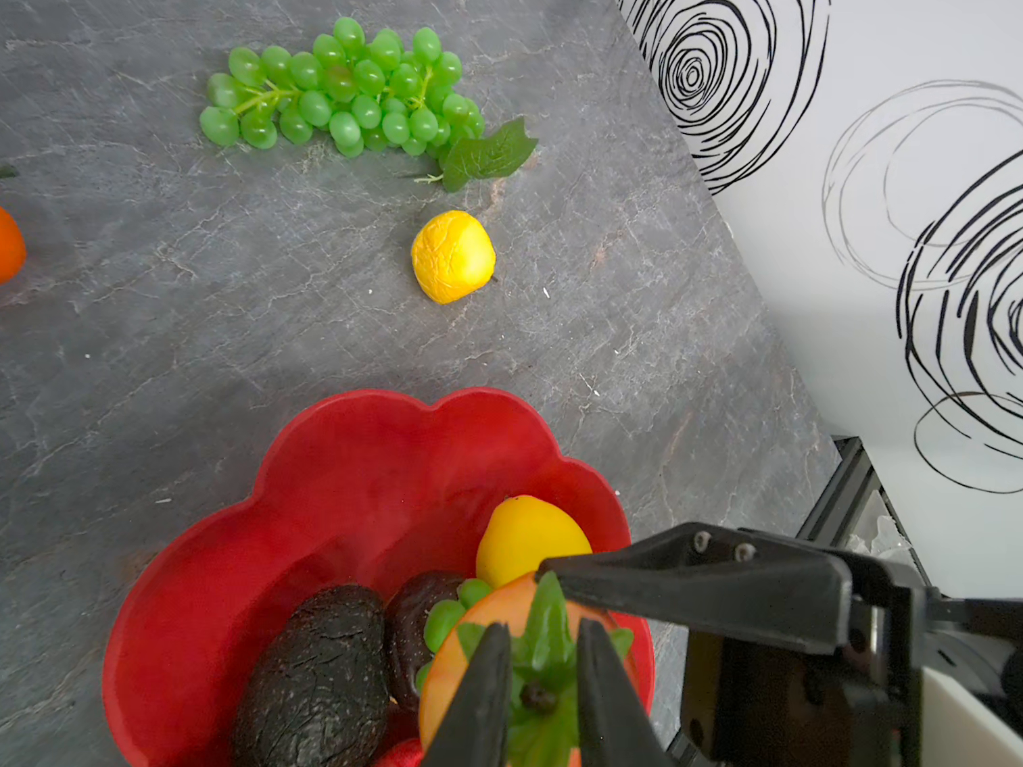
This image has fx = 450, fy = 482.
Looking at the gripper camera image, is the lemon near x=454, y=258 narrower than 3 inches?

yep

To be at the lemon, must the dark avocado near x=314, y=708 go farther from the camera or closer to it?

farther

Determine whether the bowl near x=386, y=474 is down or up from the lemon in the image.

down

